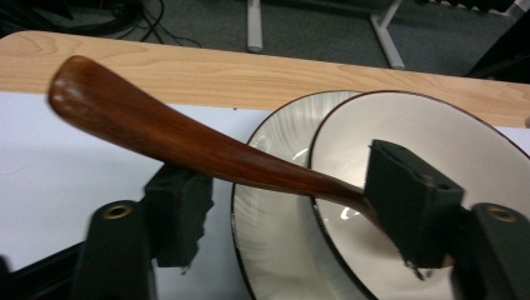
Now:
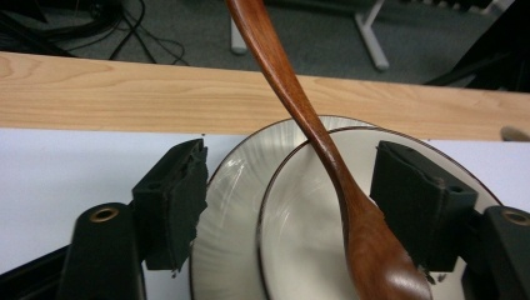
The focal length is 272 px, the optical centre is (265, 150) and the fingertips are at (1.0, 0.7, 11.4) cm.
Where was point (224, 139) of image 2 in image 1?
[253, 113]
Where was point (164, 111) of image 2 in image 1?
[195, 89]
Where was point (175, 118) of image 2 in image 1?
[206, 95]
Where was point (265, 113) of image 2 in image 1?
[290, 94]
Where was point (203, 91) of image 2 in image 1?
[231, 73]
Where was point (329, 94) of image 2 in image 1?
[352, 79]
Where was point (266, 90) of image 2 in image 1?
[291, 74]
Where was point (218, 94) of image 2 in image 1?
[245, 75]
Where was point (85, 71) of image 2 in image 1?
[122, 51]
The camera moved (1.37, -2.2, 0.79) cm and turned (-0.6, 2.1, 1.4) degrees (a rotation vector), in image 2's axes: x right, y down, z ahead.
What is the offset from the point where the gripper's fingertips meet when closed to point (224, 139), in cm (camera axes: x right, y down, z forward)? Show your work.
In image 1: (253, 113)
Lens distortion: small
Without the rotation = (253, 113) rotated by (0.6, -2.1, -1.4) degrees = (242, 110)
Shift in y = 110 - 139 = -29 px
Pixels from centre = 110 - 150 = -40 px
Depth = (focal length * move down - pixels from centre * move ahead) / shift = (272 * (-2.2) - (-40) * 0.79) / (-29) = (-598.4 - (-31.6)) / (-29) = -566.8 / (-29) = 19.5 cm
Right of the camera = (x - centre x) * depth / focal length = (224 - 265) * 19.5 / 272 = -2.9 cm
Down from the camera = (y - centre y) * depth / focal length = (139 - 150) * 19.5 / 272 = -0.8 cm
Offset = (right, down, depth) - fingertips = (-2.9, -0.8, 19.5) - (1.0, 0.7, 11.4) = (-3.9, -1.5, 8.1) cm
Is that point where the fingertips would close? no
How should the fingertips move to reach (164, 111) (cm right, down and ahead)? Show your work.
In image 1: (195, 89)
Lens distortion: small
Without the rotation = (195, 89) rotated by (0.6, -2.1, -1.4) degrees = (183, 87)
Shift in y = 87 - 111 = -24 px
Pixels from centre = 87 - 150 = -63 px
Depth = (focal length * move down - pixels from centre * move ahead) / shift = (272 * (-2.2) - (-63) * 0.79) / (-24) = (-598.4 - (-49.77)) / (-24) = -548.63 / (-24) = 22.9 cm
Right of the camera = (x - centre x) * depth / focal length = (164 - 265) * 22.9 / 272 = -8.5 cm
Down from the camera = (y - centre y) * depth / focal length = (111 - 150) * 22.9 / 272 = -3.3 cm
Offset = (right, down, depth) - fingertips = (-8.5, -3.3, 22.9) - (1.0, 0.7, 11.4) = (-9.5, -4.0, 11.5) cm
Is that point where the fingertips would close? no
